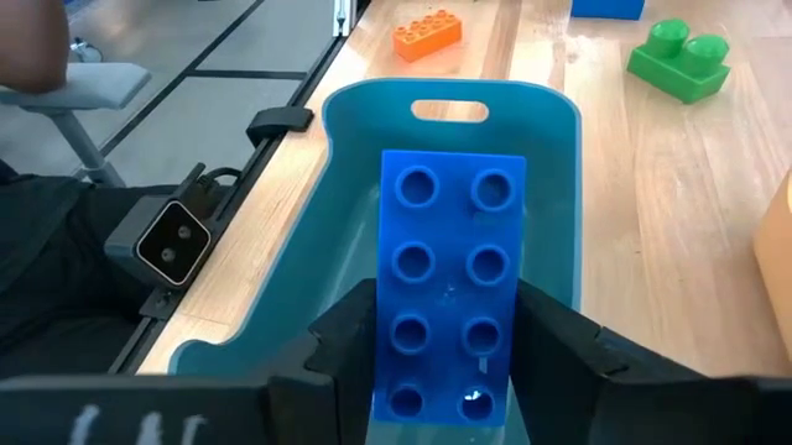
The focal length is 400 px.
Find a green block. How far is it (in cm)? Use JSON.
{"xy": [681, 66], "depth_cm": 29.1}
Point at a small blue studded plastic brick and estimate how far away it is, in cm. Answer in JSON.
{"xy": [452, 199], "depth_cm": 8.5}
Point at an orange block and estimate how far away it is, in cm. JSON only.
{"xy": [433, 32], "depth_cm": 38.5}
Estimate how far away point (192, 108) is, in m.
1.59
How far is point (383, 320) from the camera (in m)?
0.09
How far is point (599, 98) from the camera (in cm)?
31.5
